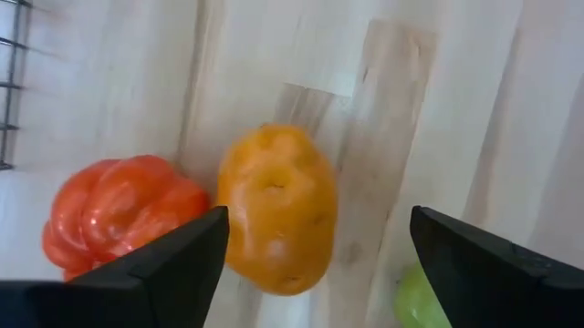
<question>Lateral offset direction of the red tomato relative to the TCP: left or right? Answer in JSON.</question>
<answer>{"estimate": "left"}</answer>
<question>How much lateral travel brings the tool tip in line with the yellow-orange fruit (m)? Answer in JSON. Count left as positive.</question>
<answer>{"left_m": 0.017}</answer>
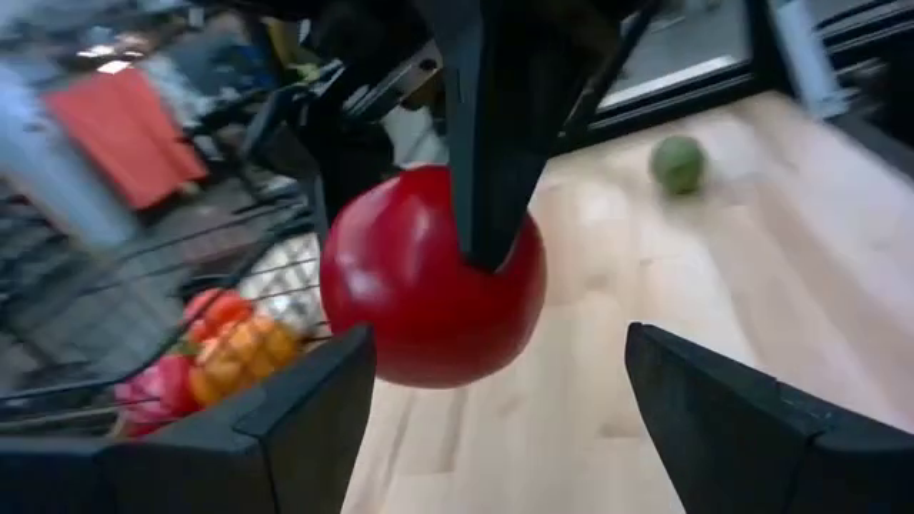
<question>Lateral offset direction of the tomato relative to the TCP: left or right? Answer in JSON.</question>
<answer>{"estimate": "left"}</answer>
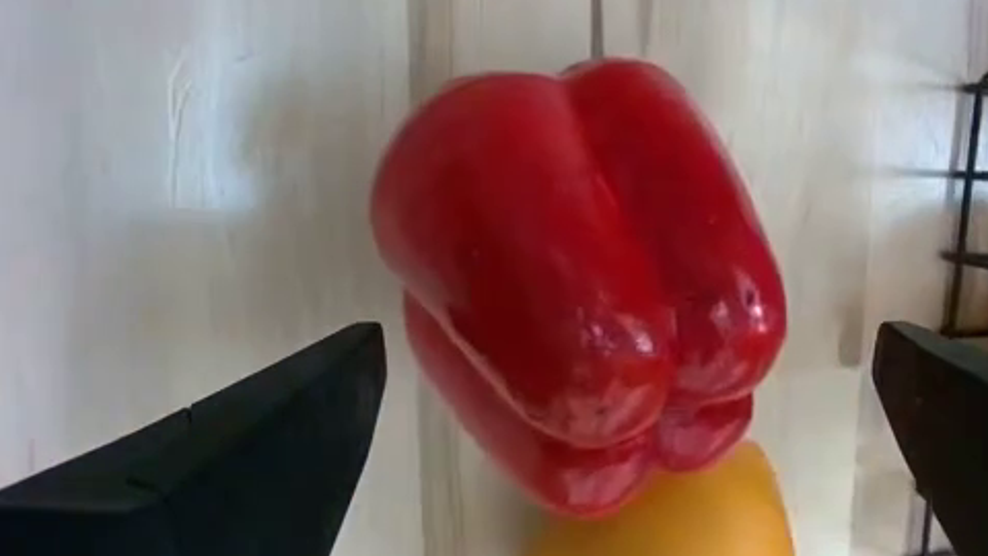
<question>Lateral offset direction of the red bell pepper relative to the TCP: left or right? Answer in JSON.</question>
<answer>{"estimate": "left"}</answer>
